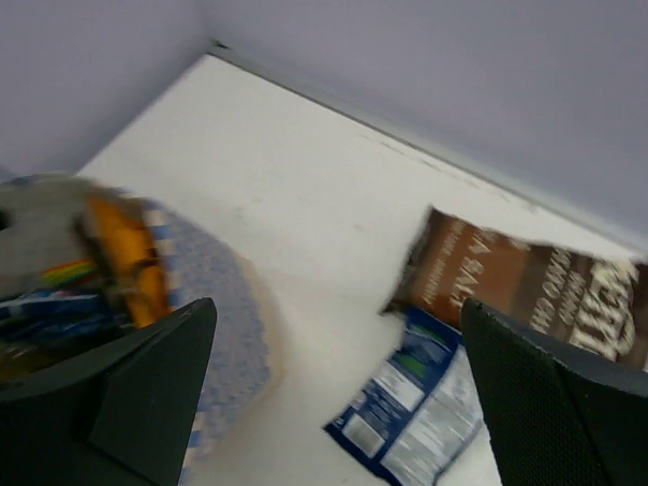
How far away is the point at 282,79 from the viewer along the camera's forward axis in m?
0.760

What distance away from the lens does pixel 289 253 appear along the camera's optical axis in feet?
1.949

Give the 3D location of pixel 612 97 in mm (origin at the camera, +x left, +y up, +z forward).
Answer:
(-302, 153, 429)

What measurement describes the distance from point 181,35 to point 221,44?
75 mm

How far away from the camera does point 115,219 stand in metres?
0.313

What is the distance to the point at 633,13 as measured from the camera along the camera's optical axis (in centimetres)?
36.4

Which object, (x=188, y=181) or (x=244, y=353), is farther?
(x=188, y=181)

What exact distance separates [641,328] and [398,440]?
27.3 centimetres

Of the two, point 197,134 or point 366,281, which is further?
point 197,134

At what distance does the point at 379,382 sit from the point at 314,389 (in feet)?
0.279

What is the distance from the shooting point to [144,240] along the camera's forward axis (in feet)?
1.016

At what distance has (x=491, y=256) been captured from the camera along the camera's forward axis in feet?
1.519

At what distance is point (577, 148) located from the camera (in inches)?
19.68

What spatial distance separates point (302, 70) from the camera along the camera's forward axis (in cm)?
73.6

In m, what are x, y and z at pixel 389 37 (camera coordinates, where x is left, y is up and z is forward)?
(-0.088, 0.273, 0.557)

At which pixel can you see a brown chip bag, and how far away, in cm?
(524, 284), 44.1 cm

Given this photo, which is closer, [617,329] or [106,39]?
[617,329]
